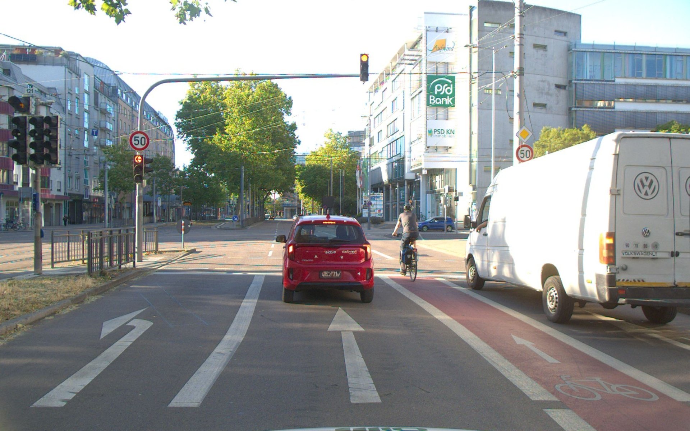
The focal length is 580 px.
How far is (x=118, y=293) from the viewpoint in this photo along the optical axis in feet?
35.8

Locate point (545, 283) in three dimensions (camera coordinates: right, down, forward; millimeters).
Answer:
(3126, 1091, 9315)

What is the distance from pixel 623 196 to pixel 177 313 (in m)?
6.48

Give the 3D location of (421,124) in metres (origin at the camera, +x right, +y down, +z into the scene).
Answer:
(8.81, -10.39, 71.77)

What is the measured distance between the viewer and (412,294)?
37.1ft

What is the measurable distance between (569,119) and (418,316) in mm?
68973

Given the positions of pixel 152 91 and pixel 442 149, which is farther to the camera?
pixel 442 149

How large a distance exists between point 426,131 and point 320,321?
6490 centimetres

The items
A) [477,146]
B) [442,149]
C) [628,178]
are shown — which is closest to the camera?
[628,178]

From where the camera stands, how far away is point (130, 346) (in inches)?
259

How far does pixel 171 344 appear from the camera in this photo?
22.1 feet

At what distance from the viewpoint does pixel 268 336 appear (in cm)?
734

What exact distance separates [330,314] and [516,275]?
3674mm

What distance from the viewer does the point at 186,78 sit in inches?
699

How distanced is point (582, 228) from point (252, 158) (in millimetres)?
60509

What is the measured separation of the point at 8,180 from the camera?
2492 inches

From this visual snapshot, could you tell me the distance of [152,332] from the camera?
7.34 metres

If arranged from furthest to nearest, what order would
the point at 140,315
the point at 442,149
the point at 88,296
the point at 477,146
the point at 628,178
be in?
the point at 442,149
the point at 477,146
the point at 88,296
the point at 140,315
the point at 628,178

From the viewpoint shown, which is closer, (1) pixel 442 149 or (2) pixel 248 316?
(2) pixel 248 316

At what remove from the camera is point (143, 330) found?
24.5 feet

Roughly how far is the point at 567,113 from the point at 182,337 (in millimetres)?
71505

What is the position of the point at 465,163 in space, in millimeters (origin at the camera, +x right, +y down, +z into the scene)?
(14331, -5796, 72559)

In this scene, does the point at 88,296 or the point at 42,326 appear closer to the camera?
the point at 42,326
